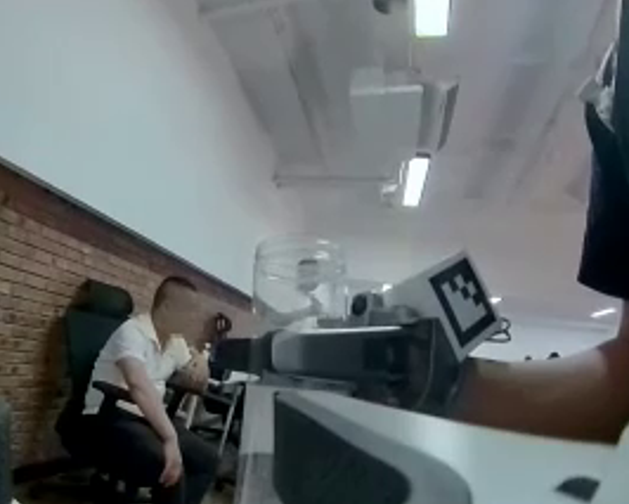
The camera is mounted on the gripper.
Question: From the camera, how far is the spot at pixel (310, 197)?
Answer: 5.5 meters

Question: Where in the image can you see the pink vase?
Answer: I don't see any pink vase in this image.

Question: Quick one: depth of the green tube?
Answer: I don't see the green tube anywhere in the frame.

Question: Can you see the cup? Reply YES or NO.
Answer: YES

